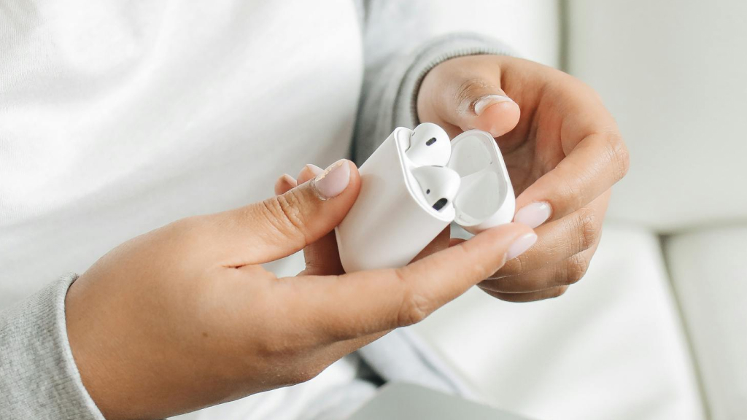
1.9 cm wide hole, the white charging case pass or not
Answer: No.
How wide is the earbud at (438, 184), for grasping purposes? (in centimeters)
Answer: The estimated width of the earbud at (438, 184) is 1.8 cm.
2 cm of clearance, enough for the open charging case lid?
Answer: No.
